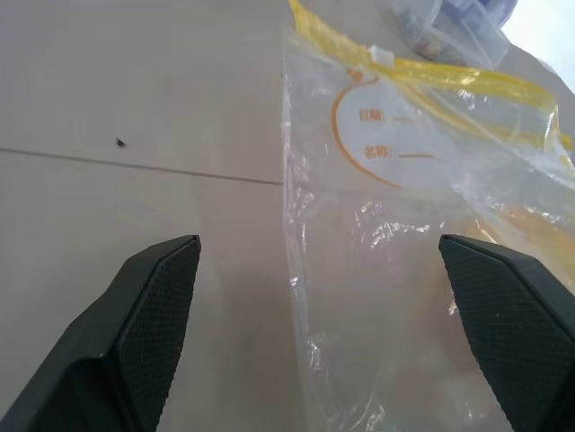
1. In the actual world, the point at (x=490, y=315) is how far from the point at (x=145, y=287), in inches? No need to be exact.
They're about 3 in apart.
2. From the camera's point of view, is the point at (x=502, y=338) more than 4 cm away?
yes
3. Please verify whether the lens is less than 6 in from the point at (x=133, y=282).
yes
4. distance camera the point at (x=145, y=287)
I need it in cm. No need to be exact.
I'd say 7 cm.
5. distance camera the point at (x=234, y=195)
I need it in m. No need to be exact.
0.14 m or so.
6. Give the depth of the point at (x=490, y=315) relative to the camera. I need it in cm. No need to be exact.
8 cm.
